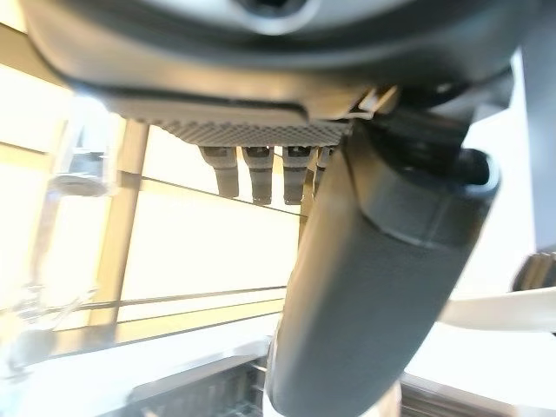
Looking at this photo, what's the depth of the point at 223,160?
Relative to the camera, the point at 223,160 sits at a depth of 12.6 centimetres.

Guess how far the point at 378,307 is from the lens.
From where the picture was taken, the point at 378,307 is about 6.5 centimetres away.

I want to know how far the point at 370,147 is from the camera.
From where the picture was taken, the point at 370,147 is about 5.6 centimetres away.

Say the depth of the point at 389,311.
From the lens, the point at 389,311 is about 6.6 centimetres away.

